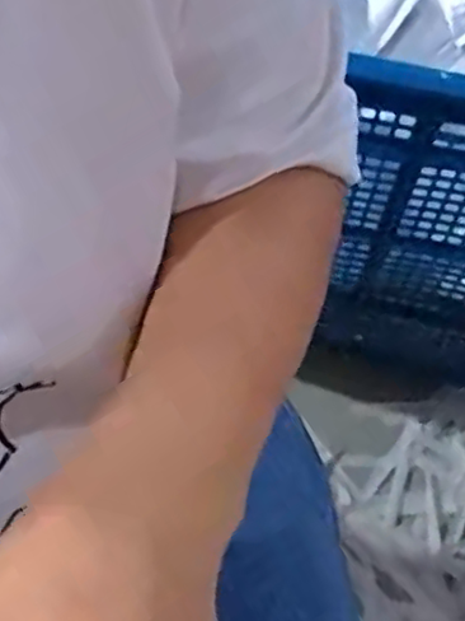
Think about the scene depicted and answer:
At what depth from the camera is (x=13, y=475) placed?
1.069ft

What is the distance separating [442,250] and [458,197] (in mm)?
85

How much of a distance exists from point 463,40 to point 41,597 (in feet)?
2.74

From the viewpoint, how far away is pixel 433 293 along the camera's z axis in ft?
2.89

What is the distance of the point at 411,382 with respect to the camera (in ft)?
3.43

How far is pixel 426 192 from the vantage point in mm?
741

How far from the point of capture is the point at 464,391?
106.0 cm

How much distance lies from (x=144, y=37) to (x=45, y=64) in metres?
0.03

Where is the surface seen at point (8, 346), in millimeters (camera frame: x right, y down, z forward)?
(-75, 12, 261)

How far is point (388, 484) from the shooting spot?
1037 millimetres

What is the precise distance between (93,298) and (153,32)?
0.10 m

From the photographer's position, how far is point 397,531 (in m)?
1.01

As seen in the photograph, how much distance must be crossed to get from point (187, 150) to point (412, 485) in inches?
33.45

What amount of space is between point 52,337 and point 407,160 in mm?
501

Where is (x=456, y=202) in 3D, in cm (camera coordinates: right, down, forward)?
(21.1, -10.1, 74.8)

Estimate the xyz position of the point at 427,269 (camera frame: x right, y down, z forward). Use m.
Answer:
(0.207, -0.044, 0.844)

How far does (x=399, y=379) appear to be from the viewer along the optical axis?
1043mm

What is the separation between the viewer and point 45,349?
27.7 cm
